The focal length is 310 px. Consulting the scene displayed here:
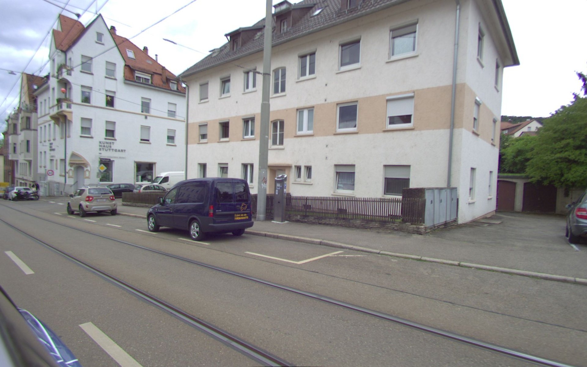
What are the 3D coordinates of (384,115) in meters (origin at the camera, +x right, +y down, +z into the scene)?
(4.14, -2.81, 13.24)

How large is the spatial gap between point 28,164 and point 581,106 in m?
63.0

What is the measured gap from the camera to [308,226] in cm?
1043

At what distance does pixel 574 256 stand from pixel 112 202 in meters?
18.5

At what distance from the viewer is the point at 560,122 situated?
19.5m

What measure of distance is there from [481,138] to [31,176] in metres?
55.2

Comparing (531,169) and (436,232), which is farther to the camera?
(531,169)

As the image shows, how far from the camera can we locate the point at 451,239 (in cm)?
786

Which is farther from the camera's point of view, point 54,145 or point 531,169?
point 54,145

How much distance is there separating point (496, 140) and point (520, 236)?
1062 centimetres

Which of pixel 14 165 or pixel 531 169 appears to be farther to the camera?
pixel 14 165

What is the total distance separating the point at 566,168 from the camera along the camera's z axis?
60.6 feet

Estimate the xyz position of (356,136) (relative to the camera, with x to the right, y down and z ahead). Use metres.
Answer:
(3.12, -2.05, 14.10)

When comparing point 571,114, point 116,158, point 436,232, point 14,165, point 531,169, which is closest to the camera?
point 436,232

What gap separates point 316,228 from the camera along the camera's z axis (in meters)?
10.0

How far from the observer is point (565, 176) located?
1958 centimetres

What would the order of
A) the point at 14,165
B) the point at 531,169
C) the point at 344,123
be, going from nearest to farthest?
the point at 344,123
the point at 531,169
the point at 14,165

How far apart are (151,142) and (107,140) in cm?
474

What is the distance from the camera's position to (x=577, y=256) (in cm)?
583

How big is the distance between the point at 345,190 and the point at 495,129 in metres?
9.56

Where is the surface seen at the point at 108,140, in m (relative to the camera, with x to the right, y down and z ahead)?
(-19.57, -4.44, 33.09)

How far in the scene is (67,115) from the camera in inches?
1186

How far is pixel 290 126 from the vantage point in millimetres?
16751
